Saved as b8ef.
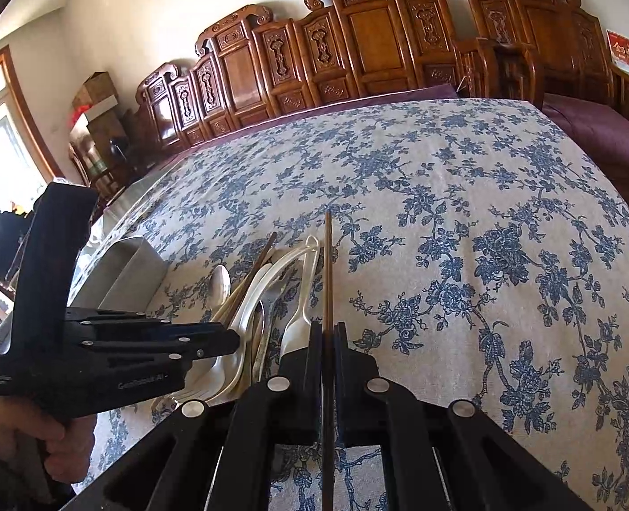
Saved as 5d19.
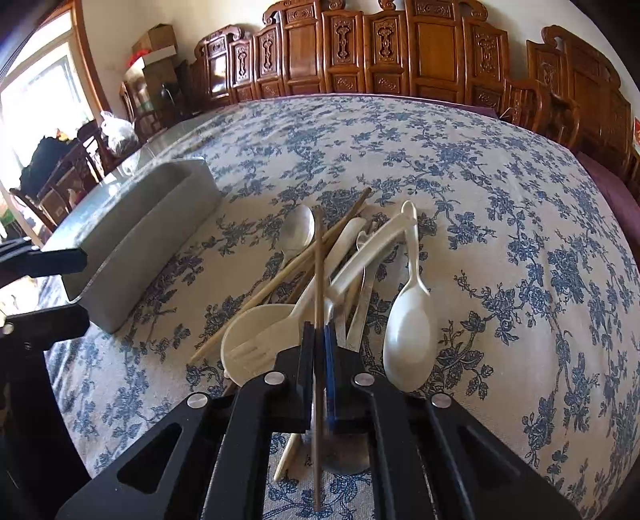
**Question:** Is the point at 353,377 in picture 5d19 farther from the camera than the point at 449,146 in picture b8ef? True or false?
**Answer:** false

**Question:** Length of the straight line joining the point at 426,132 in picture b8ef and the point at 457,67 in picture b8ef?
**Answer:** approx. 851mm

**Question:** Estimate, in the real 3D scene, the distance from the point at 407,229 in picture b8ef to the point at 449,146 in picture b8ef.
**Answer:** approx. 179mm

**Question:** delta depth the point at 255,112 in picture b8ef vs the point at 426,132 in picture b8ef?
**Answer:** approx. 925mm

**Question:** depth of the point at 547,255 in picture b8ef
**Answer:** approx. 161mm

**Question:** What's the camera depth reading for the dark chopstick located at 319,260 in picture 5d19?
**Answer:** approx. 164mm

